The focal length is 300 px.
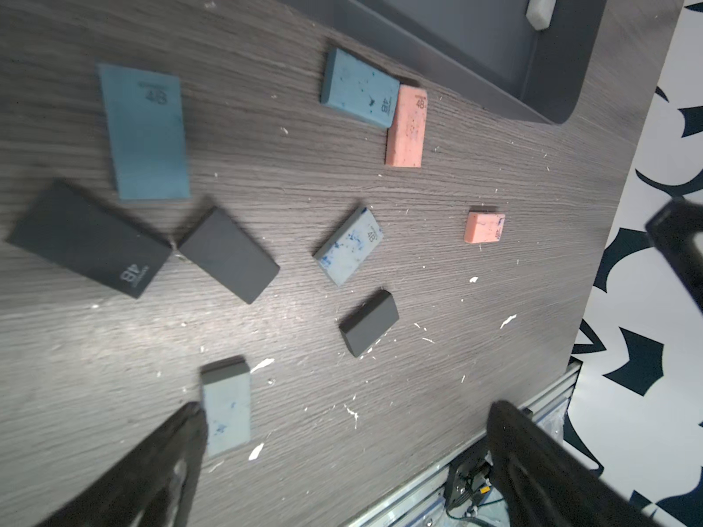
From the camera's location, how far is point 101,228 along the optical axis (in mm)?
109

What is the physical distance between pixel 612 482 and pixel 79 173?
90.0 cm

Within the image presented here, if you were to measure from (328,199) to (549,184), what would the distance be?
0.292 meters

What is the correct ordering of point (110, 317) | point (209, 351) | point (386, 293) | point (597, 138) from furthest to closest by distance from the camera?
point (597, 138), point (386, 293), point (209, 351), point (110, 317)

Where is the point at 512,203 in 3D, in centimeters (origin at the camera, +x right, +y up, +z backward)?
(16.1, 5.7, -30.0)

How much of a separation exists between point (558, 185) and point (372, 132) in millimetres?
288

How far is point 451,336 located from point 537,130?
0.207m

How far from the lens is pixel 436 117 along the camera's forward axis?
8.15 inches

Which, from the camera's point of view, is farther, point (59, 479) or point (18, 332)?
point (59, 479)

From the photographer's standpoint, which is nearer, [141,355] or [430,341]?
[141,355]

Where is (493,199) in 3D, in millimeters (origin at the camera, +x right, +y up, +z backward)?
(132, 56, -278)

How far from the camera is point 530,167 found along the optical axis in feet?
0.994

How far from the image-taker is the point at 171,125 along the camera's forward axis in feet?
0.369

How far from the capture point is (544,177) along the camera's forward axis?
0.327m

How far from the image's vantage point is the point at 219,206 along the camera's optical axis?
0.457ft

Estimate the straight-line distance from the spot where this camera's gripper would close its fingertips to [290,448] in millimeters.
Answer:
144

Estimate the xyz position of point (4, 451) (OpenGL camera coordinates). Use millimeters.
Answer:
(-142, -72, -117)

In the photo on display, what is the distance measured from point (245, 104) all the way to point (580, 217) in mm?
467

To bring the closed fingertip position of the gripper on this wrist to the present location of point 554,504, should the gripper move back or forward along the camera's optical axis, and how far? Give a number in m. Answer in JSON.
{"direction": "back", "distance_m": 0.027}

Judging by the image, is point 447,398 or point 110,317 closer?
point 110,317

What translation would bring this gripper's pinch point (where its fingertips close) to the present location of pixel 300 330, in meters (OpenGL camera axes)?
(-0.029, 0.007, -0.091)

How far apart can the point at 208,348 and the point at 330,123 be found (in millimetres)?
133

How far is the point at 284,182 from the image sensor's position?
15.5 cm

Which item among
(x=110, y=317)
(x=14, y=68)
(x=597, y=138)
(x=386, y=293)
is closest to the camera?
(x=14, y=68)

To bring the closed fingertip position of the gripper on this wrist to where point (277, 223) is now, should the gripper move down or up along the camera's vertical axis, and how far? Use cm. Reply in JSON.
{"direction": "up", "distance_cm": 6.8}

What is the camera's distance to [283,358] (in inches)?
7.35

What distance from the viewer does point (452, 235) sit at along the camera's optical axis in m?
0.256
